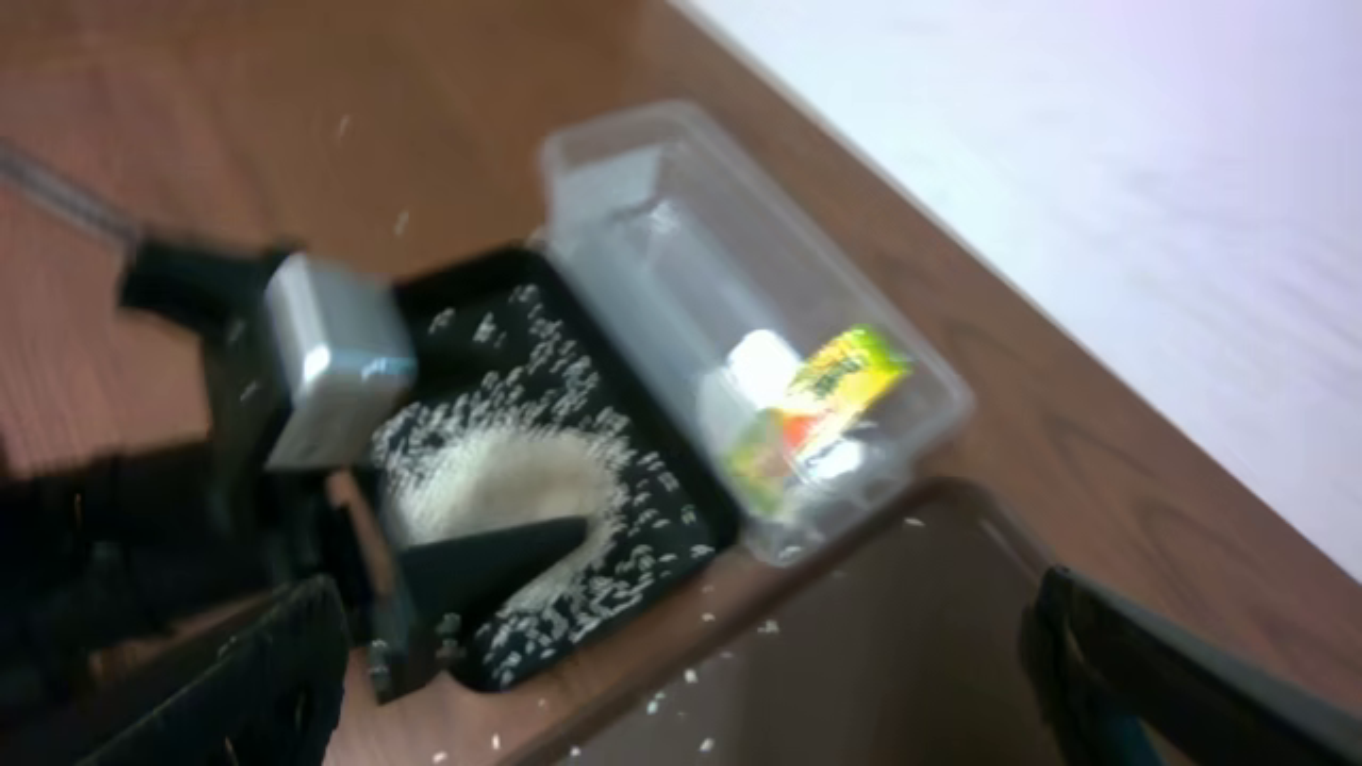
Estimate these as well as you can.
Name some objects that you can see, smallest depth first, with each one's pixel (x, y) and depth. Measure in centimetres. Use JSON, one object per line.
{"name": "dark brown tray", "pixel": [903, 650], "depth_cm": 42.2}
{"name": "yellow green packet", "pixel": [850, 373], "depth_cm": 44.2}
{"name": "clear plastic container", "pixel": [701, 271], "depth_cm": 57.4}

